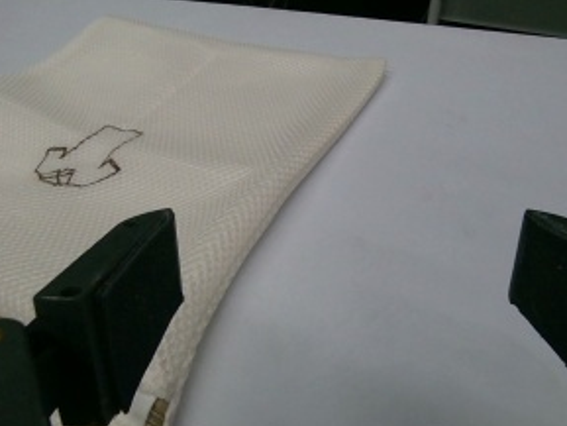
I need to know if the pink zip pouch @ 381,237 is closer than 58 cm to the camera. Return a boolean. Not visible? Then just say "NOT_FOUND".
NOT_FOUND

Depth reading at the pouch @ 97,177 (centimeters)? Not visible? Then just say "NOT_FOUND".
26.5

